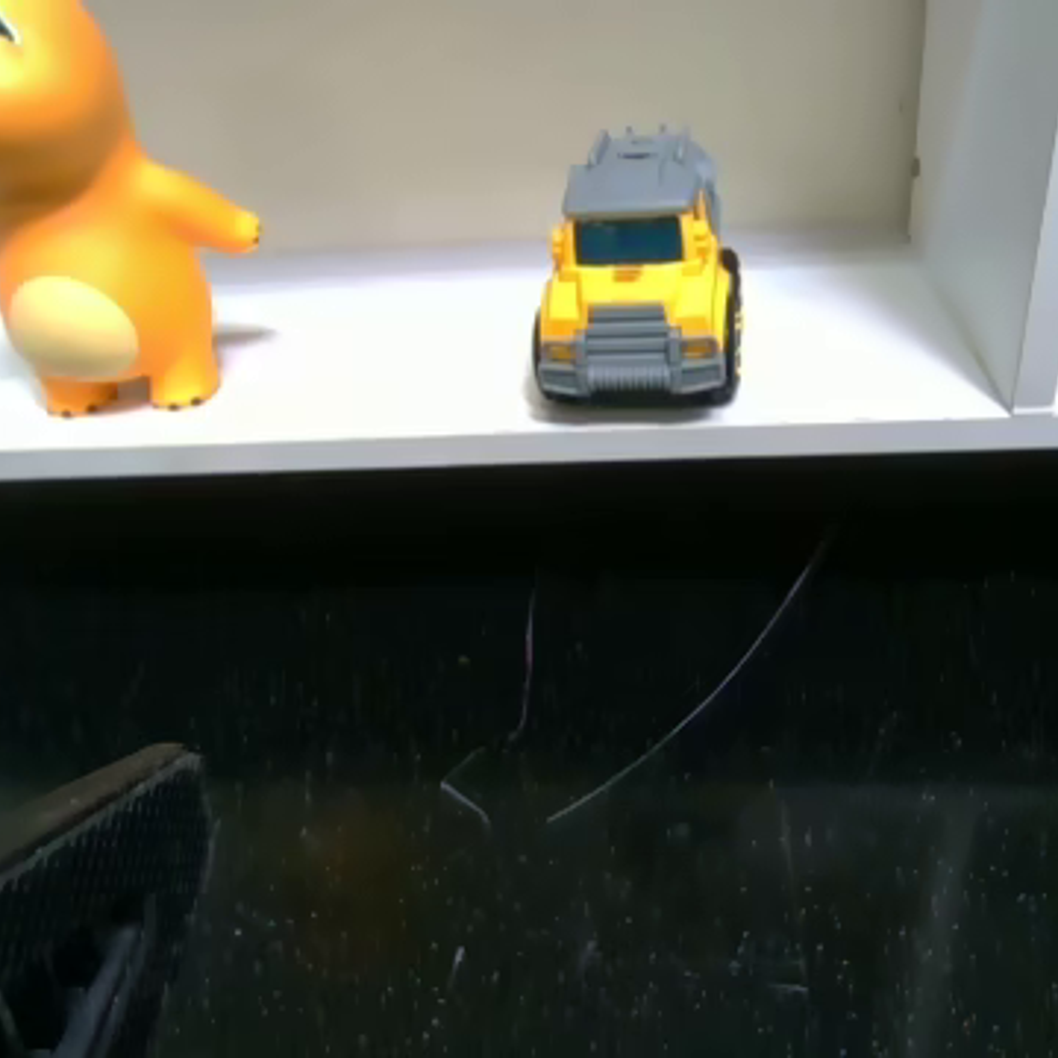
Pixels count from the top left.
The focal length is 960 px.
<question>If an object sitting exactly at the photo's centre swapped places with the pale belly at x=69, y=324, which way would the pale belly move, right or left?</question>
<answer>right</answer>
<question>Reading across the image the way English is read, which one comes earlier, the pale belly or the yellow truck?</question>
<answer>the pale belly</answer>
